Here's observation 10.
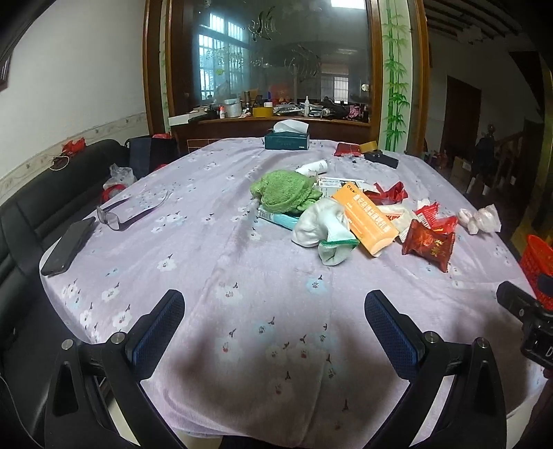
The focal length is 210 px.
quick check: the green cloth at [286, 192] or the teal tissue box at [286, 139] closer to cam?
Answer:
The green cloth
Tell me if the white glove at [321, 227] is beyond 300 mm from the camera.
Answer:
No
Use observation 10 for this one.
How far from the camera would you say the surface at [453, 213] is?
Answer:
327 mm
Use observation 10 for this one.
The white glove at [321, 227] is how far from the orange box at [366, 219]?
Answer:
74 mm
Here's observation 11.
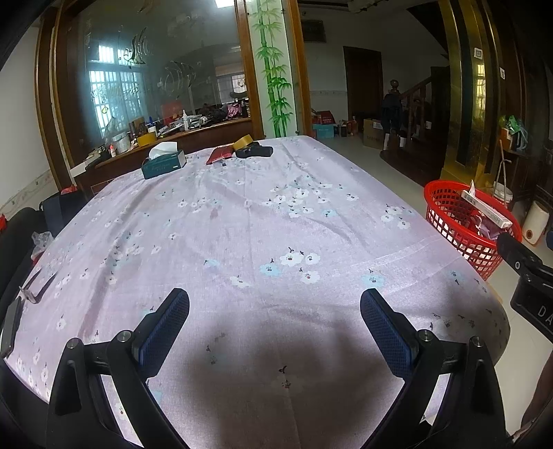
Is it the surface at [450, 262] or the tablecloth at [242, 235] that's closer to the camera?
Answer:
The surface at [450, 262]
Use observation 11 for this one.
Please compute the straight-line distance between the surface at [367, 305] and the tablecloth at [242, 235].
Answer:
220 mm
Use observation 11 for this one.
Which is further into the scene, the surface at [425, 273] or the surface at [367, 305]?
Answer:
The surface at [425, 273]
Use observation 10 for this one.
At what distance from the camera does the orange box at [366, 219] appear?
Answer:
249 mm
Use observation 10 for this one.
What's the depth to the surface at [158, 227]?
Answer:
306 mm
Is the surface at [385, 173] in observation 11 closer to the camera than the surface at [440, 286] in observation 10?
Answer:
No
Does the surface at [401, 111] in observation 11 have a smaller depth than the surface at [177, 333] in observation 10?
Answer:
No
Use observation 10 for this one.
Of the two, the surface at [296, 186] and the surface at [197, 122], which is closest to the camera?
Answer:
The surface at [296, 186]
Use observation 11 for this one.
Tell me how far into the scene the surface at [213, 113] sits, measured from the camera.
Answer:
896 mm
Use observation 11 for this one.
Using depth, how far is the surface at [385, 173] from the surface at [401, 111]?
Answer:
981 mm
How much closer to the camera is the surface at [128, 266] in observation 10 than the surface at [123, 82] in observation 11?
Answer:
554 mm
